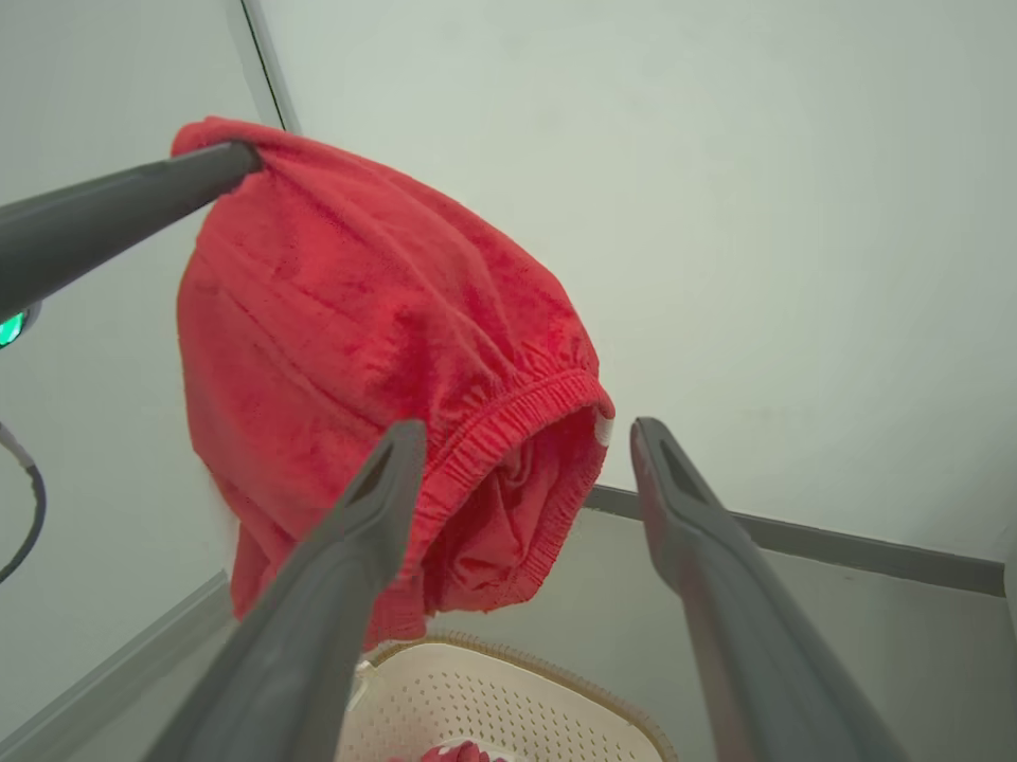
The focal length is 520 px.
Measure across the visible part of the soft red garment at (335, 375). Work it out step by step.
Physical size ≈ 13.7 cm
Opposite edges: (186, 392), (592, 348)
Size in pixels = √((592 - 186)² + (392 - 348)²) = 408 px
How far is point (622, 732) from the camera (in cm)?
41.7
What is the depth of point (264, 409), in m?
0.16
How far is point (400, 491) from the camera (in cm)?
9.7
